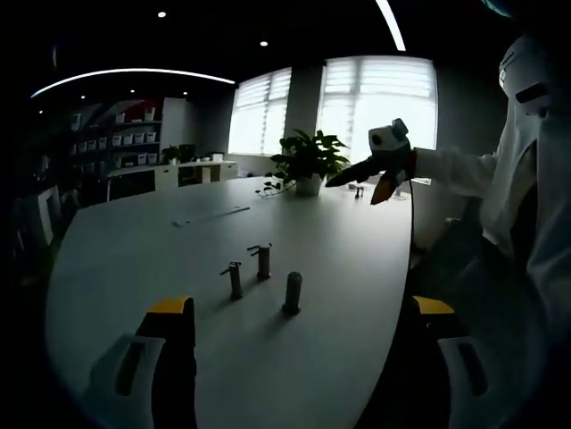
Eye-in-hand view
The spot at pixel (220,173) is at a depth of 3.06 m.
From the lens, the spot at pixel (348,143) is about 2.48 m away.
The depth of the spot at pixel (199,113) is 4.44 m.
